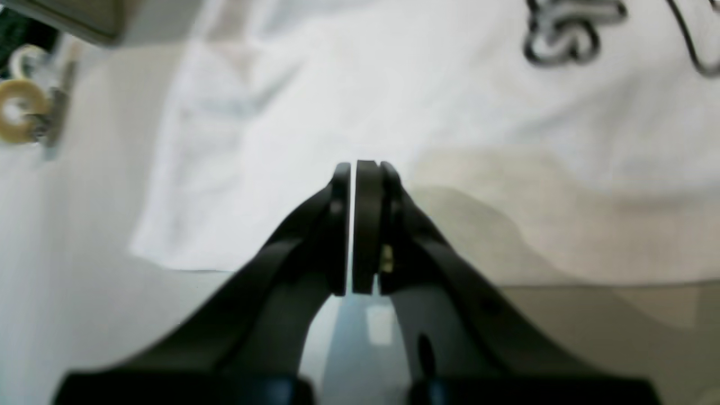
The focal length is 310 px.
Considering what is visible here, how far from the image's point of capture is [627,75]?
10.8cm

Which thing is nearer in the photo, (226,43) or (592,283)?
(592,283)

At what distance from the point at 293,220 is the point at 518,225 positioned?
8.4 cm

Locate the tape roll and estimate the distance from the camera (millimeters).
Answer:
(17, 109), 262 millimeters

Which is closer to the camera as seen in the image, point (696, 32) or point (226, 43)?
point (696, 32)

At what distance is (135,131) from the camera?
0.761ft

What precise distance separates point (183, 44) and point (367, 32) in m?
0.15

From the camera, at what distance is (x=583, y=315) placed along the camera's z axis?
0.337 ft

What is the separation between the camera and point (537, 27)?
12.3 centimetres

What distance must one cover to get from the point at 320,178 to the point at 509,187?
0.297 ft

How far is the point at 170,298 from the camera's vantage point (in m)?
0.20

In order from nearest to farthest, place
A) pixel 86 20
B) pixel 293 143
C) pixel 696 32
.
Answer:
pixel 696 32 → pixel 293 143 → pixel 86 20

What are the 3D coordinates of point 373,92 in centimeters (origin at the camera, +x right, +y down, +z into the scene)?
(0.4, -5.7, 15.4)

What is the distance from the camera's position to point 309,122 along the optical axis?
0.17 metres

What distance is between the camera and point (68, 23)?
233 millimetres

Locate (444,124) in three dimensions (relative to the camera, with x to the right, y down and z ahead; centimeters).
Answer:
(3.5, -3.6, 13.6)

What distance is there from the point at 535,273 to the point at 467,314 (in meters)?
0.07

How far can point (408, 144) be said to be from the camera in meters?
0.14
